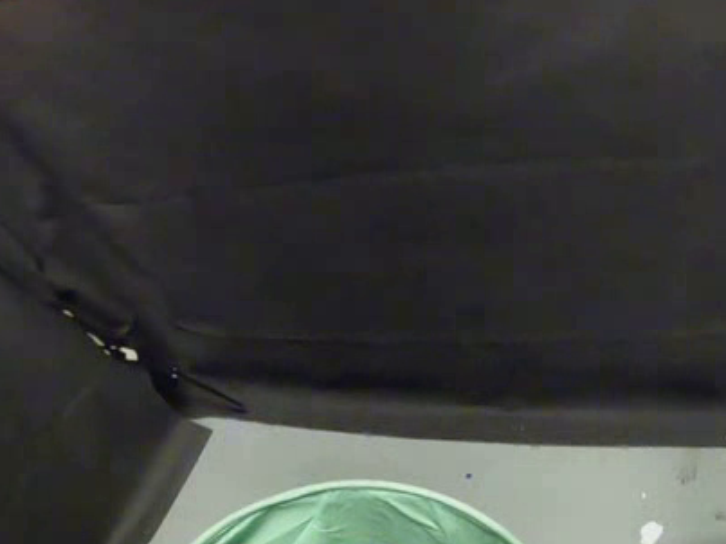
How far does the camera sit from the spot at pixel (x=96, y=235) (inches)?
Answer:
35.2 inches
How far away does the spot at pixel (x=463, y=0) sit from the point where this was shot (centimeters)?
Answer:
56.2 centimeters
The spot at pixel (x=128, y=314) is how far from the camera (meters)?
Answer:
1.013 meters
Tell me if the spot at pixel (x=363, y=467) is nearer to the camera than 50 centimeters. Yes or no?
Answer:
No
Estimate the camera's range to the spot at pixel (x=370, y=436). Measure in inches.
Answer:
39.7 inches
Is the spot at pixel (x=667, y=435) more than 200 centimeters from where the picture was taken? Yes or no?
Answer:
No
